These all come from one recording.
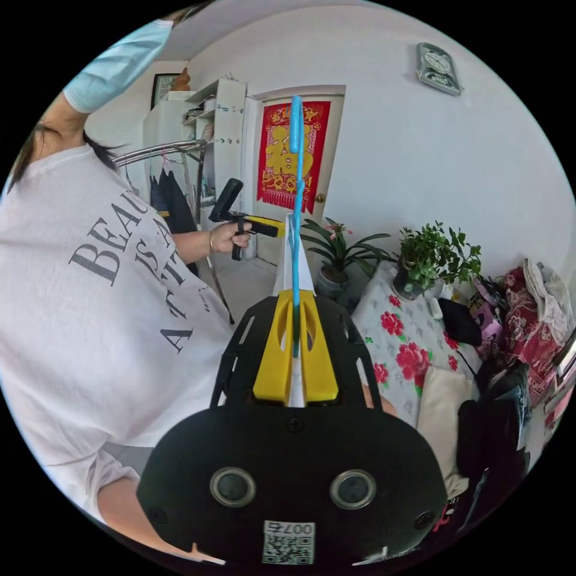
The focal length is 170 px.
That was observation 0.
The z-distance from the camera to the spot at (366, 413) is 45 mm.
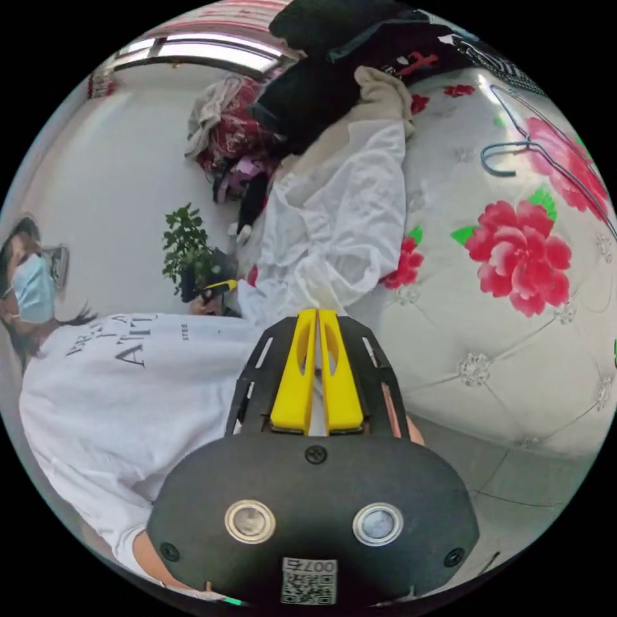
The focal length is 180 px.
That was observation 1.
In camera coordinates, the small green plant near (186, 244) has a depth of 705 mm.
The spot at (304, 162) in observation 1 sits 408 mm from the camera.
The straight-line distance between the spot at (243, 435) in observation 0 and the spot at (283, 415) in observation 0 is 14 mm.
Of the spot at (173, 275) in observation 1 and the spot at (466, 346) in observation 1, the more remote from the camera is the spot at (173, 275) in observation 1.
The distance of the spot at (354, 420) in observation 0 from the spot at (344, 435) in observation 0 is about 6 mm.
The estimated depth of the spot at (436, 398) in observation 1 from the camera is 149 mm.
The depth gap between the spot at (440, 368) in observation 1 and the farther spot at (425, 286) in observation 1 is 27 mm.
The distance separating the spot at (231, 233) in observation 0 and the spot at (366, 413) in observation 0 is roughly 438 mm.
